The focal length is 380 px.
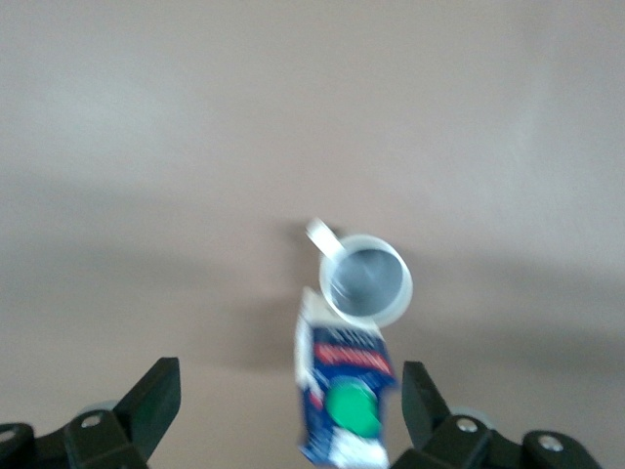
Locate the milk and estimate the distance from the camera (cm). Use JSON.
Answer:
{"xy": [344, 401], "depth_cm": 29.1}

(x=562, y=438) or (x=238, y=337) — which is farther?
(x=238, y=337)

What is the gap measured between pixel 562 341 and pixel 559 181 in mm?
198

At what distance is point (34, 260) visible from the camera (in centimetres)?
44.2

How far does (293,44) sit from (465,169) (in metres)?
0.239

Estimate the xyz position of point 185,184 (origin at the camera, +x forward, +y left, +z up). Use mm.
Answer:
(433, 149, 62)

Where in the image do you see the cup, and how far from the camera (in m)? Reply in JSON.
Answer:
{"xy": [366, 281], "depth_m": 0.450}

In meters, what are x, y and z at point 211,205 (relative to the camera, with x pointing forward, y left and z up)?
(0.437, 0.120, 0.038)

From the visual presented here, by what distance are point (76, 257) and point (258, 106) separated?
0.277 meters

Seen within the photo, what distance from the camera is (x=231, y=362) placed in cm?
46.3

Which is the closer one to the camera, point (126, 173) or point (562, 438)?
point (562, 438)

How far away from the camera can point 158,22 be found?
408 millimetres

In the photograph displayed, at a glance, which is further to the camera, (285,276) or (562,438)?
(285,276)

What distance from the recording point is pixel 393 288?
15.70 inches

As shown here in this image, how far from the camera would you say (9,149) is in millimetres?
424

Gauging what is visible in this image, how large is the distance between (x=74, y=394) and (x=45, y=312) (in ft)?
0.357

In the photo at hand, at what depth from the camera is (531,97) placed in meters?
0.425

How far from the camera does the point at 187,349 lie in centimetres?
46.0

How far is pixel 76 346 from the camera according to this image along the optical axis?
457 millimetres
